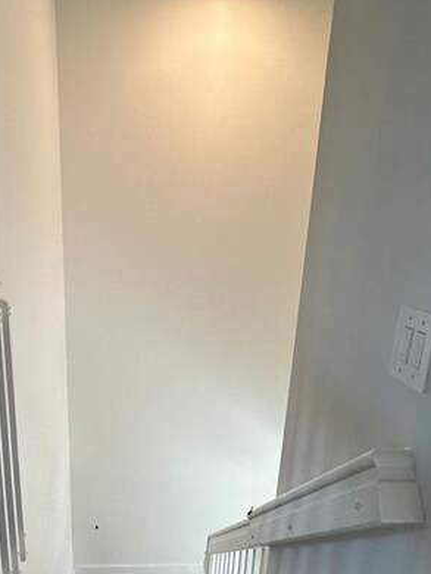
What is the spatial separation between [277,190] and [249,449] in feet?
5.71

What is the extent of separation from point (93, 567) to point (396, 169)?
11.5 feet

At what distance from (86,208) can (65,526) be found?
2.10m

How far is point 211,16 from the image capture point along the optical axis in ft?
10.1

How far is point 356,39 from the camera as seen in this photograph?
53.6 inches

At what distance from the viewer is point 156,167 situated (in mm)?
3116

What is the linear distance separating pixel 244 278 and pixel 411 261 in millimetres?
2340

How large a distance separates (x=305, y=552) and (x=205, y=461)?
2.14m

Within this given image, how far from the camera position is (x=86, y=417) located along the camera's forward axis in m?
3.21

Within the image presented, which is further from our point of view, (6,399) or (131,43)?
(131,43)

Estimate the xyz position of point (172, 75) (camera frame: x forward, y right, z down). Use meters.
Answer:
(3.07, -0.28, -1.11)

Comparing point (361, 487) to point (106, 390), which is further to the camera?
point (106, 390)

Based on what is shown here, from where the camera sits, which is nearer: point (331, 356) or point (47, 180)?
point (331, 356)

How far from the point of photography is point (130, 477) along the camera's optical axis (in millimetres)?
3291

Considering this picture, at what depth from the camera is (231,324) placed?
3.31m

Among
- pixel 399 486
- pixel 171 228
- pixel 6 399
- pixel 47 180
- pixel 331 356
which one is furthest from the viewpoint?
pixel 171 228

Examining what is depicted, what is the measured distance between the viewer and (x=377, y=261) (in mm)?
1113

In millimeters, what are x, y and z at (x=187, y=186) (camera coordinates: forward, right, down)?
(3161, -198, -554)

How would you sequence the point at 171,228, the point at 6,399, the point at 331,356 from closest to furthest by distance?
the point at 331,356
the point at 6,399
the point at 171,228

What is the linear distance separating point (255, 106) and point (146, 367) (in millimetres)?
1676

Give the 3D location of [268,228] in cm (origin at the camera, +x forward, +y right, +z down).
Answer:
(327, 30, -31)

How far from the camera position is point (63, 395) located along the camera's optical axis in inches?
120

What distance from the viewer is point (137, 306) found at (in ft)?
10.5
